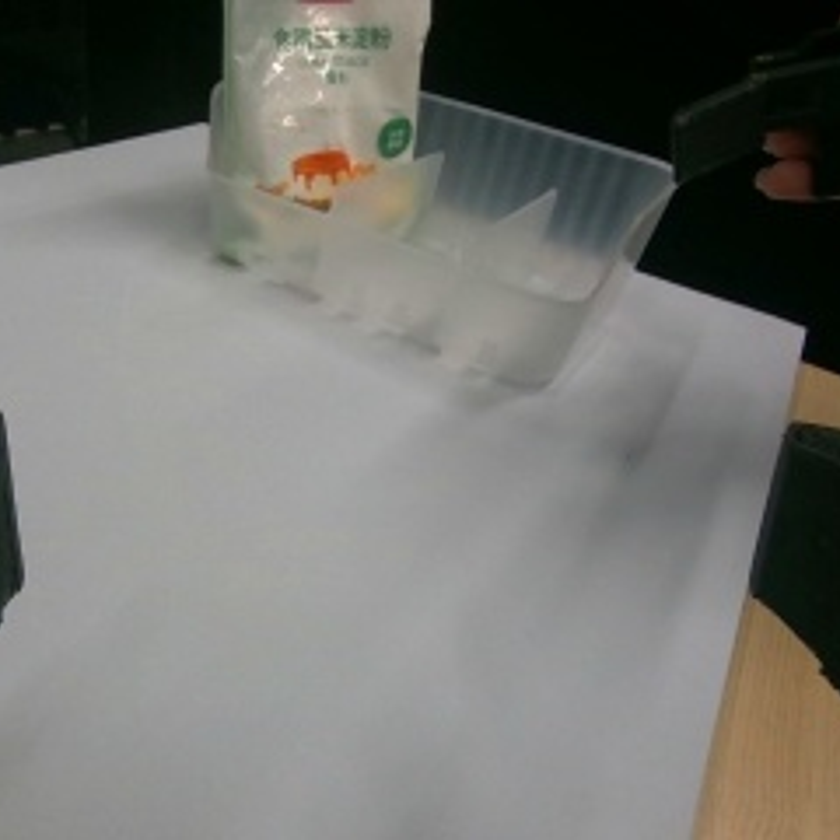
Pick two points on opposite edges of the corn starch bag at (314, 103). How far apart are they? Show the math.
Real size ≈ 10.8 cm
Endpoints: (226, 101), (415, 106)
Apparent size = √((415 - 226)² + (106 - 101)²) = 189 px
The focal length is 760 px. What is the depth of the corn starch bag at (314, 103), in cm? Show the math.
Distance = focal length · real size / apparent size = 760 · 10.8 / 189 = 43.4 cm
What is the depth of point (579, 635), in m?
0.25
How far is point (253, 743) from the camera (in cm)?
20.1
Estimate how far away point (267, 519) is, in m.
0.27
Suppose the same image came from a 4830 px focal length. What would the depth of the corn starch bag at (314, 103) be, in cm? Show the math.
Distance = focal length · real size / apparent size = 4830 · 10.8 / 189 = 276.0 cm
